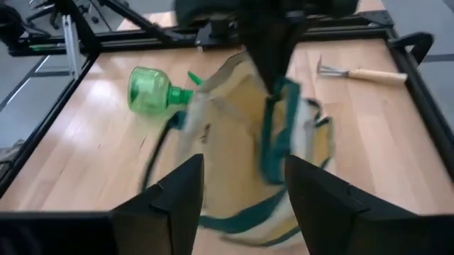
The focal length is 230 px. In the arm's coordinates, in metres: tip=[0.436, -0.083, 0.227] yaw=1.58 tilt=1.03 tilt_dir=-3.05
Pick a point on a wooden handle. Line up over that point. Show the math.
Wooden handle: at (390, 78)
Going straight down, the gripper lands at: (261, 254)
Offset right in the image ≈ 0.266 m
Offset up in the image ≈ 0.283 m
Image right, in the arm's axes = (cos(yaw), sin(yaw)) = (cos(1.58), sin(1.58)) = (-0.009, 1.000)
Image up, in the arm's axes = (-sin(yaw), cos(yaw)) = (-1.000, -0.009)
Move = offset right × image right + offset up × image up = 0.266 × (-0.009, 1.000) + 0.283 × (-1.000, -0.009) = (-0.285, 0.263) m
New position = tip + move = (0.436, -0.083) + (-0.285, 0.263) = (0.151, 0.180) m
Length of the move = √((-0.285)² + 0.263²) = 0.388 m
Lined up to begin with (within 0.02 m)? 0.388 ≥ 0.02, so no
